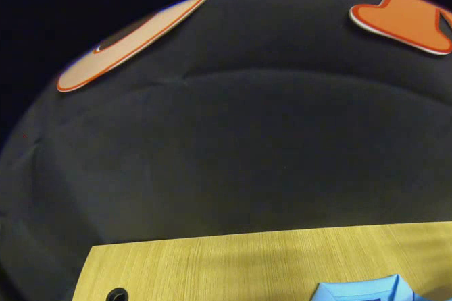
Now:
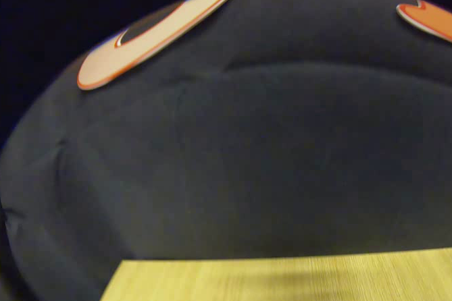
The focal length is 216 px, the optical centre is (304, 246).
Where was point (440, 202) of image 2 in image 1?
[379, 185]
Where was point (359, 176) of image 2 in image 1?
[300, 163]
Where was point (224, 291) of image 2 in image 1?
[186, 267]
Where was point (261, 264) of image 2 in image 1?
[217, 241]
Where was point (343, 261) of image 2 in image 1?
[291, 236]
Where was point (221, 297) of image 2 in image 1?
[184, 273]
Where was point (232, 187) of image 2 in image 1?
[190, 175]
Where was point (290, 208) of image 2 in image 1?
[239, 191]
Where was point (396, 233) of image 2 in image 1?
[337, 211]
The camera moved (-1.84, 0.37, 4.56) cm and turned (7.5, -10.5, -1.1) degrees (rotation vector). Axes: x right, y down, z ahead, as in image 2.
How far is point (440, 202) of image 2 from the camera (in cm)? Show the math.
In image 1: (379, 185)
Lens distortion: too large to triangulate
Depth by eye ≈ 27.5 cm
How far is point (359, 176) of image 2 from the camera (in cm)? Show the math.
In image 1: (300, 163)
Lens distortion: too large to triangulate
Depth by eye ≈ 24.3 cm
